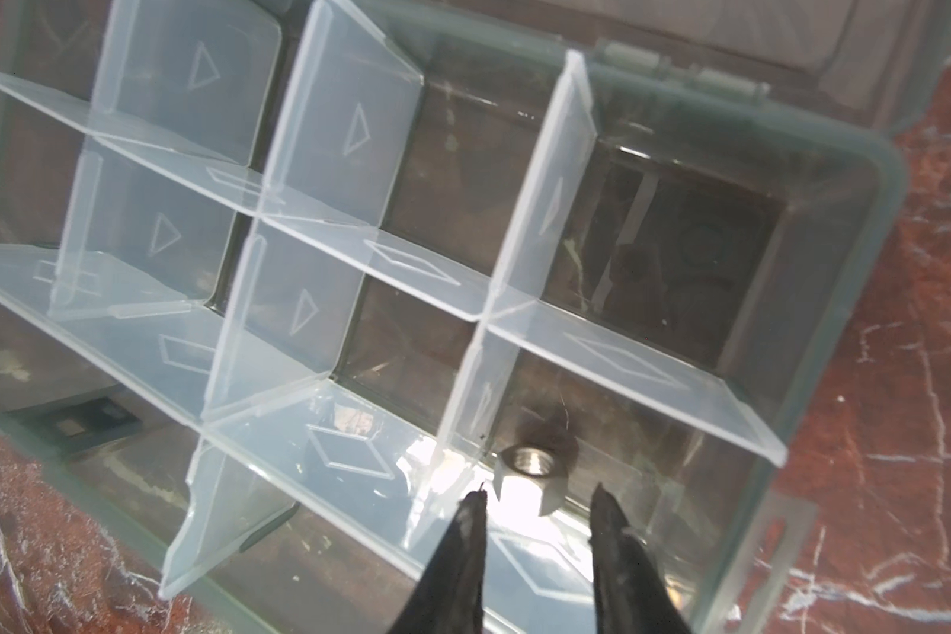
The remaining forward travel before the fingers are even with the silver hex nut at pixel (x=528, y=472) is 3.6 centimetres.
